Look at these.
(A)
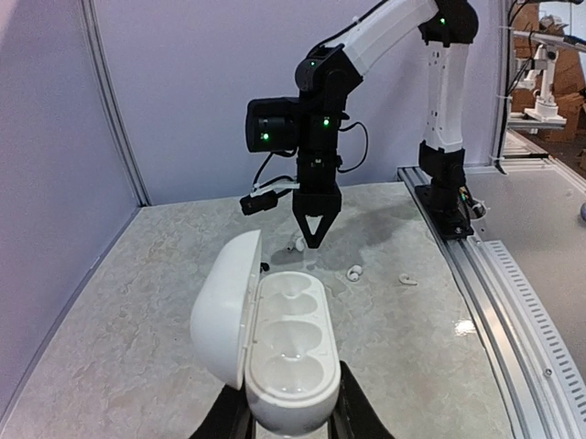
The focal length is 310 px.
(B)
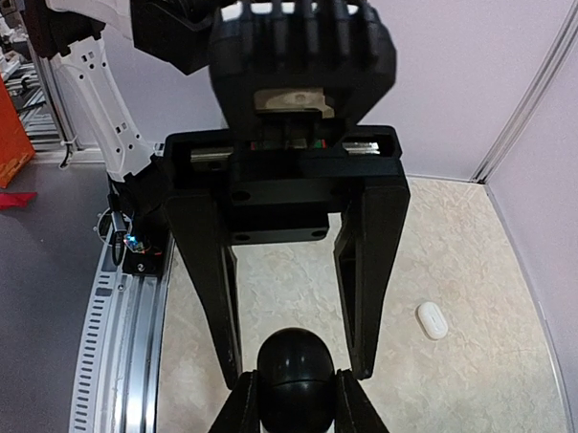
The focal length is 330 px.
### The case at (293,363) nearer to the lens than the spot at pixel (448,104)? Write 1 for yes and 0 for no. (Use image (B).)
1

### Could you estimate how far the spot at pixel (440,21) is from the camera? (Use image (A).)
approximately 37.2 centimetres

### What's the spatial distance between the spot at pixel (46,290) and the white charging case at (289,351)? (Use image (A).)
approximately 63.4 centimetres

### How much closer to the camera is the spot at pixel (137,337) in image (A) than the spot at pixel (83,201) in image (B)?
12.2 centimetres

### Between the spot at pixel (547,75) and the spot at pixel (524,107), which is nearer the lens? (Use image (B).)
the spot at pixel (547,75)

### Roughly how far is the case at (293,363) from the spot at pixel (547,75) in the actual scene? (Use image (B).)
approximately 77.7 centimetres

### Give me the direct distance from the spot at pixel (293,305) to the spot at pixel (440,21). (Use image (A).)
approximately 48.3 centimetres

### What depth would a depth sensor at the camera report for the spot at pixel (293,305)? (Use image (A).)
approximately 9.4 centimetres

